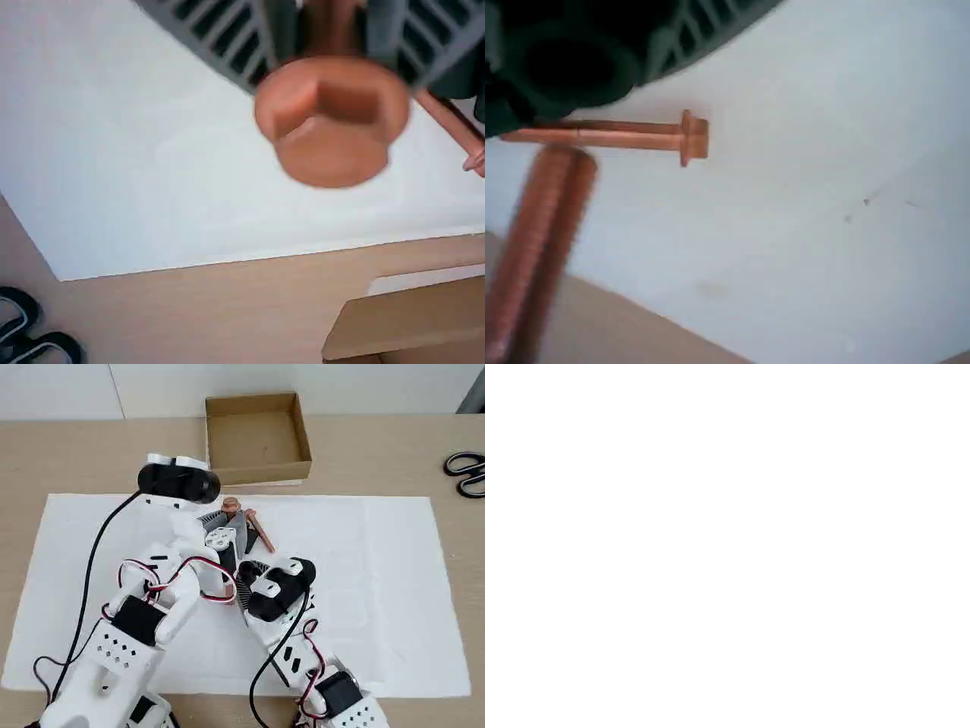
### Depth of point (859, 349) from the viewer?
7.9 in

